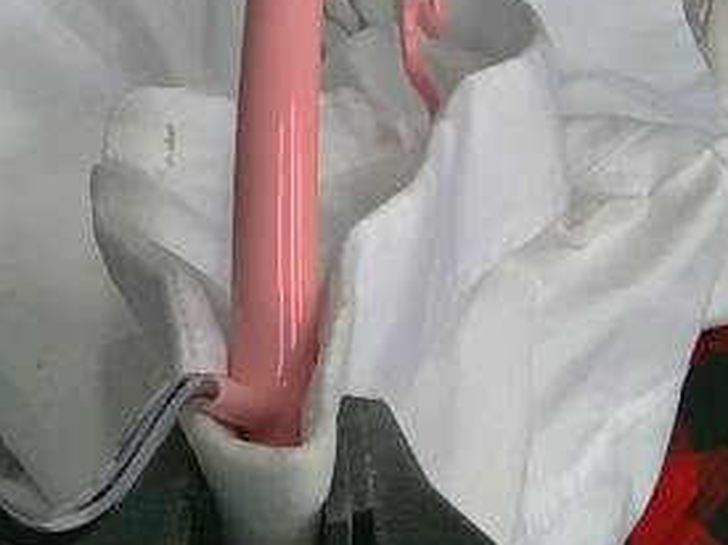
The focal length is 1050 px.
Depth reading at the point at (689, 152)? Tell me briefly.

Looking through the camera, the point at (689, 152) is about 0.351 metres away.

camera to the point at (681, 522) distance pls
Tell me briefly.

The depth of the point at (681, 522) is 0.343 metres.

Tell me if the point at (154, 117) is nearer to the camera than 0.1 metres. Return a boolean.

false

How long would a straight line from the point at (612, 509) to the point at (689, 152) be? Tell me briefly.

Measured in 3D, the distance from the point at (612, 509) to the point at (689, 152) is 0.121 metres.

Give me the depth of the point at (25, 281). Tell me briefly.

The range from the camera to the point at (25, 281) is 0.282 metres.

